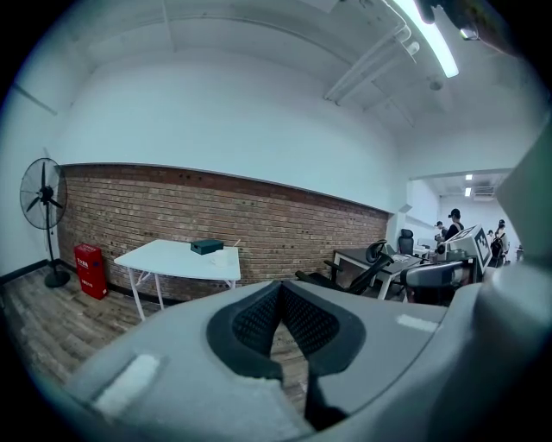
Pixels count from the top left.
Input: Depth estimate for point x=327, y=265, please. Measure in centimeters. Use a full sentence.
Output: Measured from the camera, point x=327, y=265 is 163.2 cm away.
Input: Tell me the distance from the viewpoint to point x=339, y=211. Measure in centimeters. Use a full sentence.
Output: From where the picture was taken, point x=339, y=211 is about 163.1 cm away.
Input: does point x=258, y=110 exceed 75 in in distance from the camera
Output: no
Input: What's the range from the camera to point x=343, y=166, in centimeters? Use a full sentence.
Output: From the viewpoint of this photo, point x=343, y=166 is 144.1 cm away.
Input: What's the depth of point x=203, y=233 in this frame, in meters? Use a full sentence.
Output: Point x=203, y=233 is at a depth of 1.134 m.
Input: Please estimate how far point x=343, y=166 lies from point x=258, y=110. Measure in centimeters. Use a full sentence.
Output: The direct distance between point x=343, y=166 and point x=258, y=110 works out to 115.5 cm.
